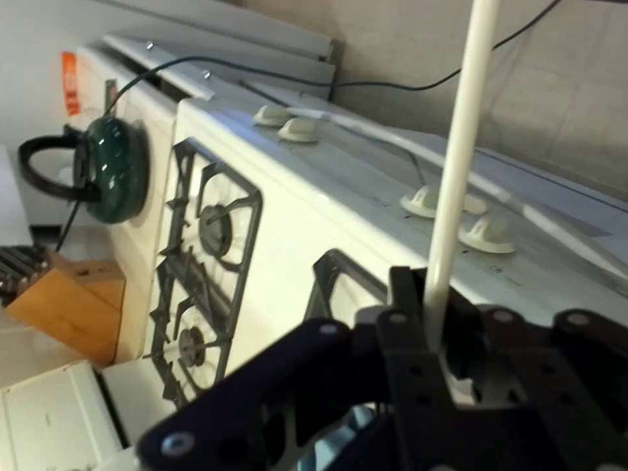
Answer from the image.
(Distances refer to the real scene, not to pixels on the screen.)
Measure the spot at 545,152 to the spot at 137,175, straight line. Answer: 85.3 cm
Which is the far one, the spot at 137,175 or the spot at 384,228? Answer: the spot at 137,175
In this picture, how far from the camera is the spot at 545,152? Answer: 103.6 cm
